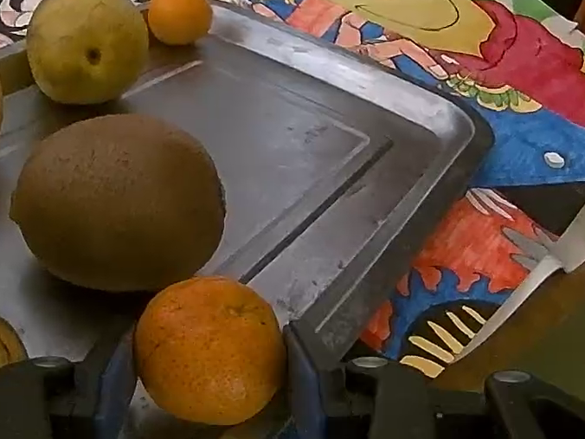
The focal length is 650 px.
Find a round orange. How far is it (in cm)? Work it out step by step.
Pixel: (208, 349)
Edge pixels: (210, 276), (210, 425)
Size in pixels = 425 - 276 = 149 px
Real size ~ 3.2 cm
Depth = focal length * real size / size in pixels = 650 * 3.2 / 149 = 14.0 cm
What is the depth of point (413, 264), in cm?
23.0
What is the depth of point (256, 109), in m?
0.30
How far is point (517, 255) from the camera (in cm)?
23.8
